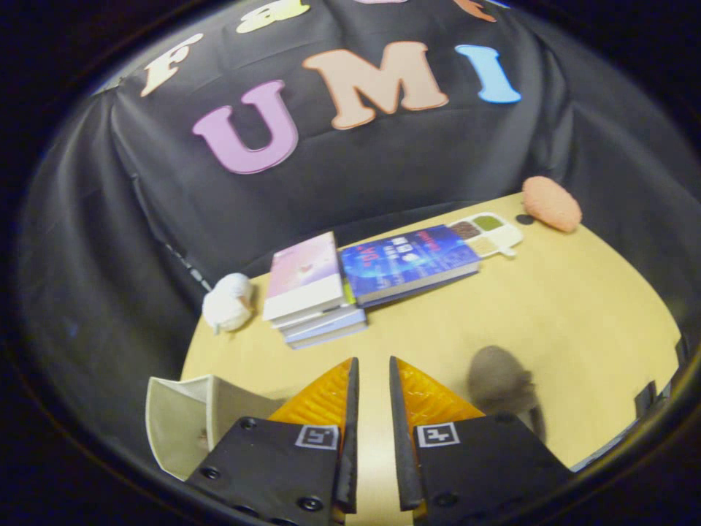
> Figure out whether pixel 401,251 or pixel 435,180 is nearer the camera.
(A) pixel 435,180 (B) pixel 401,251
(B) pixel 401,251
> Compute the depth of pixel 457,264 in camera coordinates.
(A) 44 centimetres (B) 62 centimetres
(A) 44 centimetres
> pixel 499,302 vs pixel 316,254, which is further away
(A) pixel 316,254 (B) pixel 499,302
(A) pixel 316,254
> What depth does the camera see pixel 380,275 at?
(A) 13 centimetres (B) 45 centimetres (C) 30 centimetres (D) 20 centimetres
(B) 45 centimetres
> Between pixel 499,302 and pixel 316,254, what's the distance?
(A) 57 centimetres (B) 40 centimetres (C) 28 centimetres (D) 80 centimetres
(B) 40 centimetres
